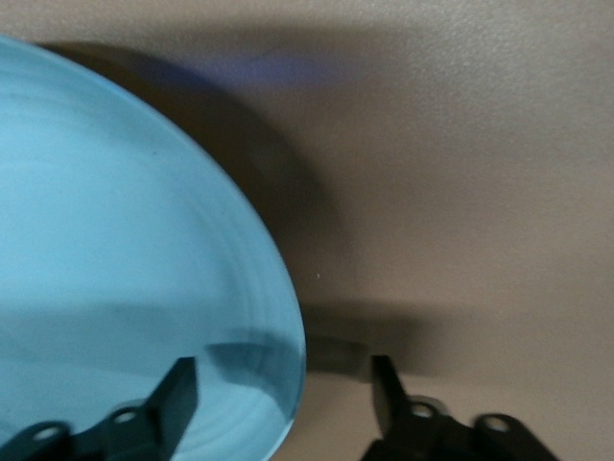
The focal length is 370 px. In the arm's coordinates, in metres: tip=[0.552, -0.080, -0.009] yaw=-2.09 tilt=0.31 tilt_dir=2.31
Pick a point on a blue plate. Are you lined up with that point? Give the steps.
Blue plate: pixel (139, 263)
Where the gripper would land: (284, 367)
Error right in the image: about -0.054 m
Error up in the image: about 0.053 m
Image right, in the arm's axes = (cos(yaw), sin(yaw)) = (cos(-2.09), sin(-2.09)) = (-0.496, -0.868)
Image up, in the arm's axes = (-sin(yaw), cos(yaw)) = (0.868, -0.496)
Move = error right * image right + error up * image up = -0.054 * (-0.496, -0.868) + 0.053 * (0.868, -0.496) = (0.073, 0.021) m
Target = tip + move = (0.552, -0.080) + (0.073, 0.021) = (0.625, -0.059) m
Length of the move = sqrt(0.073^2 + 0.021^2) = 0.076 m
Lined up (within 0.02 m)? 0.076 >= 0.02, so no
